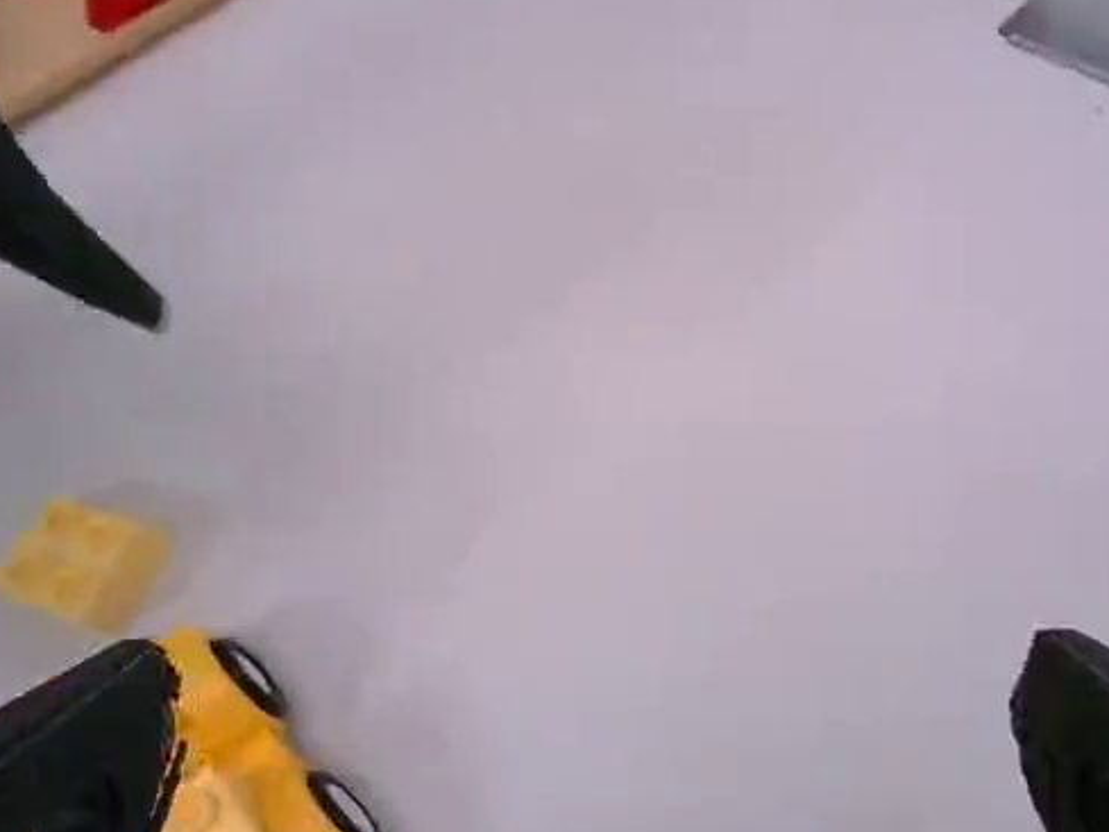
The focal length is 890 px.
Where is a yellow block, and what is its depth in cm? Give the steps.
Location: (85, 565)
Edge pixels: (19, 540), (145, 586)
Size in the image = sqrt((145 - 19)**2 + (586 - 540)**2) = 134 px
Physical size ~ 4.0 cm
Depth = focal length * physical size / size in the image = 890 * 4.0 / 134 = 26.6 cm
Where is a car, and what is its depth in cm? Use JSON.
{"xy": [257, 814], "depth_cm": 20.0}
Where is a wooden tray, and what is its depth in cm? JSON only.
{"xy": [39, 53], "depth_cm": 44.2}
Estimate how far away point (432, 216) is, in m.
0.347
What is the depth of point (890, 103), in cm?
35.0
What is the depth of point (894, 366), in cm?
28.4
